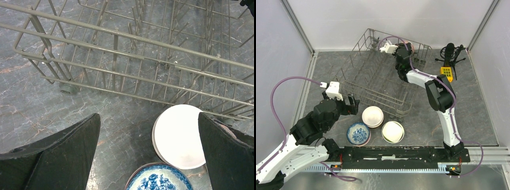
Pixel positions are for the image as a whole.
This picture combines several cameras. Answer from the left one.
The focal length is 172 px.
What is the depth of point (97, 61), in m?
0.43
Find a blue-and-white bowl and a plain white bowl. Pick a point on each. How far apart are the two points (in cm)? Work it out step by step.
Blue-and-white bowl: at (158, 180), depth ≈ 31.5 cm
Plain white bowl: at (180, 136), depth ≈ 29.8 cm
Difference in the image plane ≈ 9.3 cm
Depth difference = 31.5 - 29.8 = 1.7 cm
Total distance = sqrt(difference in the image plane^2 + depth difference^2) = sqrt(9.3^2 + 1.7^2) = 9.5 cm
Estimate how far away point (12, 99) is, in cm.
36.7
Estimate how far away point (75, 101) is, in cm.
39.0
